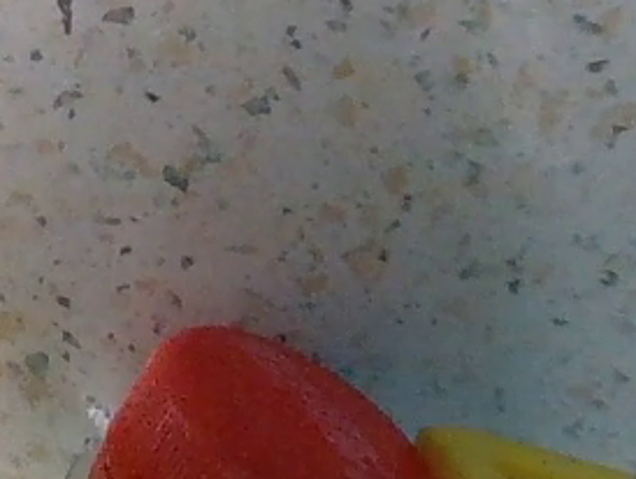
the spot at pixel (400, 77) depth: 9.4 cm
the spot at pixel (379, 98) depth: 9.5 cm
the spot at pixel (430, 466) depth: 9.2 cm
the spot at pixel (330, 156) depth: 9.7 cm
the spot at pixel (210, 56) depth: 9.1 cm
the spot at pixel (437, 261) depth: 10.3 cm
